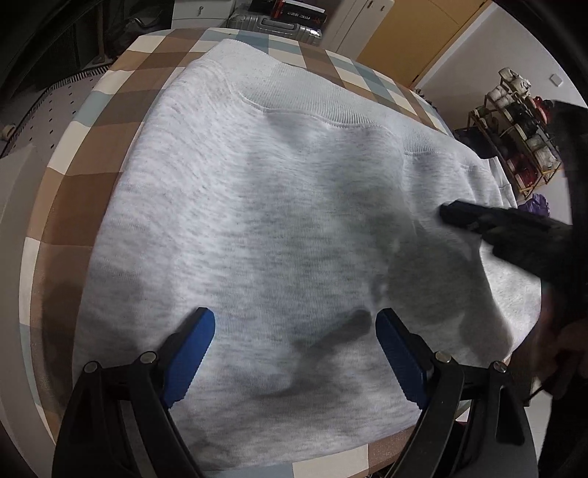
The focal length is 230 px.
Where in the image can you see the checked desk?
(85, 154)

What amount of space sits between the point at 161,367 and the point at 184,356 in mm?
13

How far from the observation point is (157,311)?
96 millimetres

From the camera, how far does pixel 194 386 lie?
0.095 m

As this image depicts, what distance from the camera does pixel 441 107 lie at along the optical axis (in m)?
1.413

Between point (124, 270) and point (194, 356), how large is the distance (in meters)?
0.054

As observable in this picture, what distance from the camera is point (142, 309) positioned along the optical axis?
0.091 meters

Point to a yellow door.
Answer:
(415, 37)

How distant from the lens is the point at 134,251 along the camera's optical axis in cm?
9.3

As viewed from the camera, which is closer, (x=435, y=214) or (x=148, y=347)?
(x=148, y=347)

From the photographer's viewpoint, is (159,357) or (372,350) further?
(372,350)

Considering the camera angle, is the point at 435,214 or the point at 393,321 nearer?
the point at 393,321

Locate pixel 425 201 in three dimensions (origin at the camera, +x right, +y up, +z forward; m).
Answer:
(0.122, 0.049, 0.179)

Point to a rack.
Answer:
[515, 135]

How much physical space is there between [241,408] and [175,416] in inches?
1.43

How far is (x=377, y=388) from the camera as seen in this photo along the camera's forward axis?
11.5 cm

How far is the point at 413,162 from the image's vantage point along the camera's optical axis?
0.200 metres

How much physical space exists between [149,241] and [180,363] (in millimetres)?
63

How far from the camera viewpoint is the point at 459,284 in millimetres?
149

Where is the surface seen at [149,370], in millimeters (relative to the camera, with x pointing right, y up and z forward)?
(-52, -42, 62)
